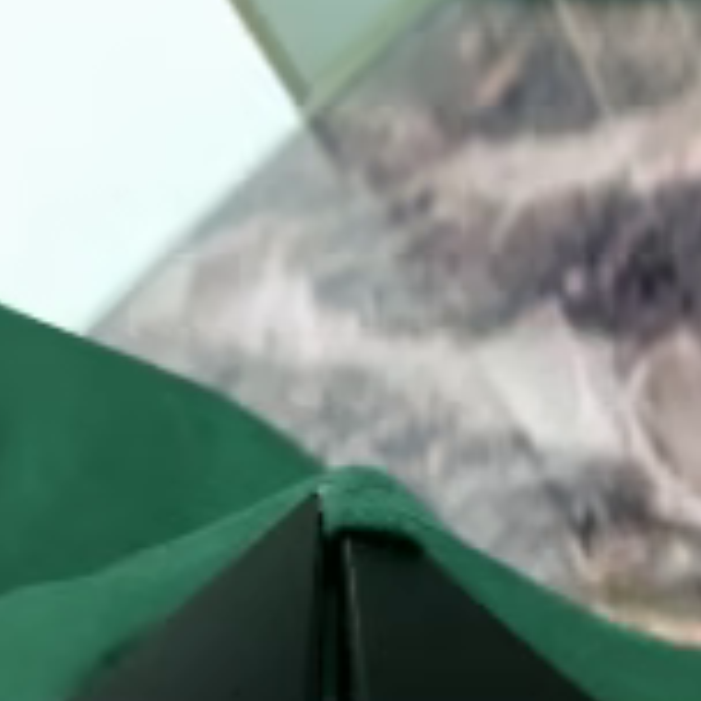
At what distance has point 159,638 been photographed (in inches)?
4.46

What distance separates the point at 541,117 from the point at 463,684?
97.9 centimetres

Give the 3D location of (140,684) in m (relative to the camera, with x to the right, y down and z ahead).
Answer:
(-0.021, 0.033, 0.103)

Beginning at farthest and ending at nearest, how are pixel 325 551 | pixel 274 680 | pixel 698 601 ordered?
pixel 698 601, pixel 325 551, pixel 274 680

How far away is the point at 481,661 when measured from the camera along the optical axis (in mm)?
110

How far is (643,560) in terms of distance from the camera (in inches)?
25.00

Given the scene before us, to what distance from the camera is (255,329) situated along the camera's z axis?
1014 millimetres

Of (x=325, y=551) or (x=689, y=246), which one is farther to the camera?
(x=689, y=246)

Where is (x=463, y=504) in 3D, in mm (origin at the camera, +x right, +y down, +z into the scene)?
(78, 107, 733)

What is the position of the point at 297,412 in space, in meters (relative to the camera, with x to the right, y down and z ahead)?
(-0.045, 0.053, 0.895)

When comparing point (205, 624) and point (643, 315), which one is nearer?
point (205, 624)

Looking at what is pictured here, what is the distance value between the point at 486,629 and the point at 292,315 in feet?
2.915

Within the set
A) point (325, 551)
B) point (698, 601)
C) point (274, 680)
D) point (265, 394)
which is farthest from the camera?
point (265, 394)

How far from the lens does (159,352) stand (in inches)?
41.91

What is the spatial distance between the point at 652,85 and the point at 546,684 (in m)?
0.952

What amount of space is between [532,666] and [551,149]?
92.0cm

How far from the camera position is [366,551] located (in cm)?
14.0

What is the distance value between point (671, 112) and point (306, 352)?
1.250 feet

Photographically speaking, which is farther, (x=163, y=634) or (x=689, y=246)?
(x=689, y=246)

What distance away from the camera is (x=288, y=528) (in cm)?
14.9

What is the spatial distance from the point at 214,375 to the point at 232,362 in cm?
2.2

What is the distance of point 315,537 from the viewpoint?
0.146 metres

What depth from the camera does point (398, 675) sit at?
10.7 centimetres
